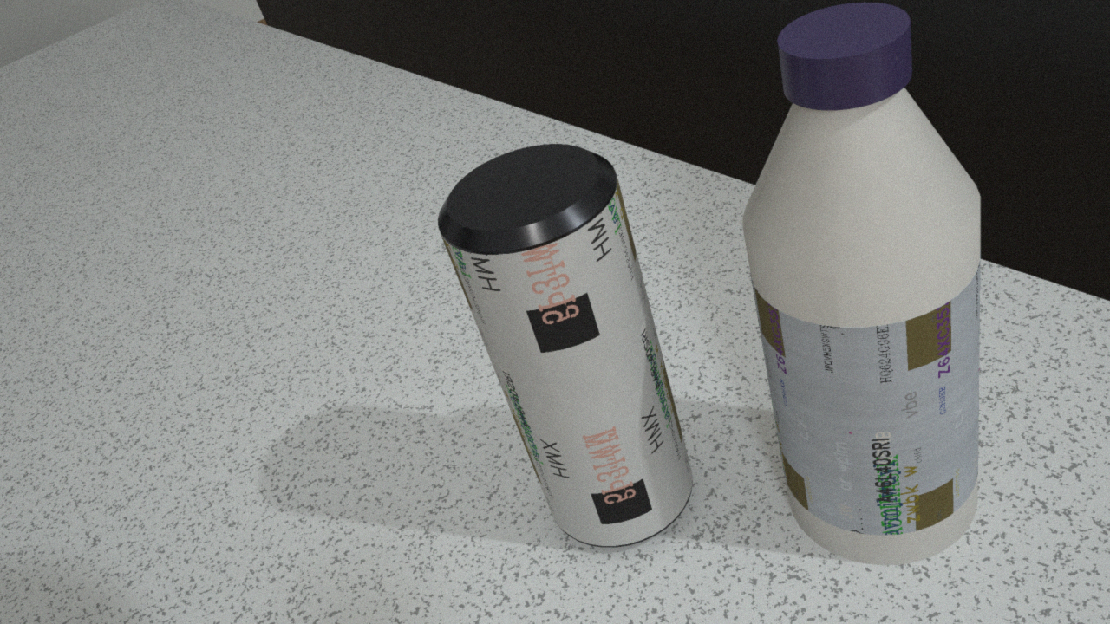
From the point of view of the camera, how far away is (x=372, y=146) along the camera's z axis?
0.650m

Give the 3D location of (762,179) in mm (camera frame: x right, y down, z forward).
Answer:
(55, -35, 250)

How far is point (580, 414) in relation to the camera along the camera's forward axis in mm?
287

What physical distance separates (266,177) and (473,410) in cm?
32.6

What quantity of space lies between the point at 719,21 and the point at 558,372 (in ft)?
1.273

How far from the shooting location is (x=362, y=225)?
563 millimetres

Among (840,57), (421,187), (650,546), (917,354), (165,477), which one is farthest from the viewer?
(421,187)

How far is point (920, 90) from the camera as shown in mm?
505

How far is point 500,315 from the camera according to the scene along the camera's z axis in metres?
0.269

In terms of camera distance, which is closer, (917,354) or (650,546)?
(917,354)

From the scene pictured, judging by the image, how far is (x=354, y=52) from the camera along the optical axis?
1087 millimetres

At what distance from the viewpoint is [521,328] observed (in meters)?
0.269

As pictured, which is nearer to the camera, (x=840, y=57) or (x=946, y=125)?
(x=840, y=57)

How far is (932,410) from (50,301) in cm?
53.4

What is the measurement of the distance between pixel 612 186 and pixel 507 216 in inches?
1.20

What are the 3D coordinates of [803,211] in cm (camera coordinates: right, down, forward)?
(6.1, -2.5, 23.5)

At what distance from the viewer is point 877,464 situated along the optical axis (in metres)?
0.270

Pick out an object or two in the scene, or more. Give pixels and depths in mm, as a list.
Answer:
- bottle (867, 295): 234 mm
